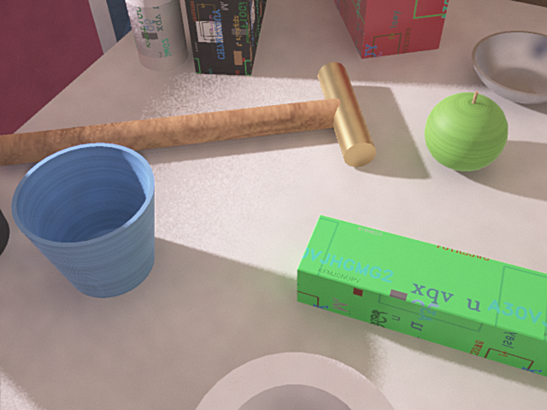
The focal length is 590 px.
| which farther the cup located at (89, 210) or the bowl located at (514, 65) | The bowl. |
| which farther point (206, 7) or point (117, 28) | Point (117, 28). |
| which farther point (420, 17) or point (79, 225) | Point (420, 17). |
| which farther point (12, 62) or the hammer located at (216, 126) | Point (12, 62). |
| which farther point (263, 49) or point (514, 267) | Point (263, 49). |
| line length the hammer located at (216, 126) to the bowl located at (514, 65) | 29 cm. |
